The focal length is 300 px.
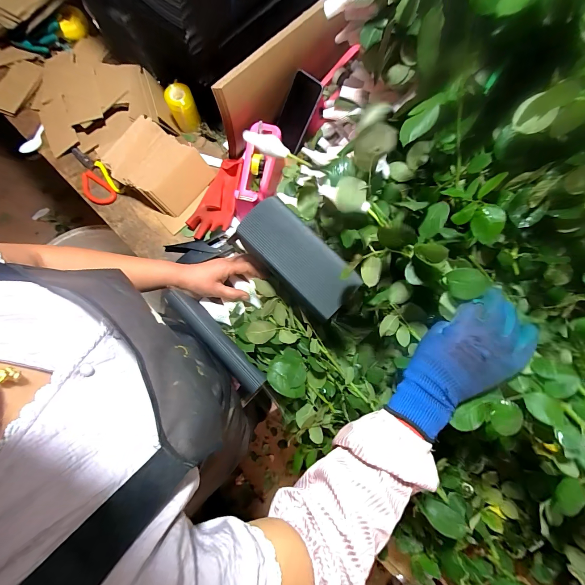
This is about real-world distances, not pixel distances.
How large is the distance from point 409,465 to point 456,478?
26.6 centimetres

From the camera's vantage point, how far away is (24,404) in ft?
0.656

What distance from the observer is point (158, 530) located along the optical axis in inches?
7.66

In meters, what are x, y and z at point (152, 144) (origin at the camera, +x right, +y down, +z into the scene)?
(-0.326, -0.345, 0.696)

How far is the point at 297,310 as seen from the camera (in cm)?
57.8

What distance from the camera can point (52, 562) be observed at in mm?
158

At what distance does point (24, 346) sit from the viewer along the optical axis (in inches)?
9.03

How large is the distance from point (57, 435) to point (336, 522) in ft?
0.865

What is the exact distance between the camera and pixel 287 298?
57.7 centimetres

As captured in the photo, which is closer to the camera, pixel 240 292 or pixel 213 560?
pixel 213 560

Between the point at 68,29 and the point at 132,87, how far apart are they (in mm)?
304

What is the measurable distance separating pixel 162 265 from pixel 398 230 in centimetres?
39.1

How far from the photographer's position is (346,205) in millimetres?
439

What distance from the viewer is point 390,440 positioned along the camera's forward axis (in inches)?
12.97

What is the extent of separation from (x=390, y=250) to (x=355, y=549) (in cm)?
34.0

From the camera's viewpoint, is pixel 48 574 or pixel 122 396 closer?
pixel 48 574

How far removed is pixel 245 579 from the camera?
0.227 meters

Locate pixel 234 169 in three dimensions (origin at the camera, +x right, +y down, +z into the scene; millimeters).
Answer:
(-140, -298, 721)

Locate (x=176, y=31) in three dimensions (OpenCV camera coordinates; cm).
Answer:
(-20.7, -46.5, 53.2)

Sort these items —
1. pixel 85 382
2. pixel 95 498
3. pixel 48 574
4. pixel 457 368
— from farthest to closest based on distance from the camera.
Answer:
pixel 457 368
pixel 85 382
pixel 95 498
pixel 48 574

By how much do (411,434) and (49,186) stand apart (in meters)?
2.061

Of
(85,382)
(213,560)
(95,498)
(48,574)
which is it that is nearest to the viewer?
(48,574)

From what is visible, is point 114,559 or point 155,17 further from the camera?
point 155,17
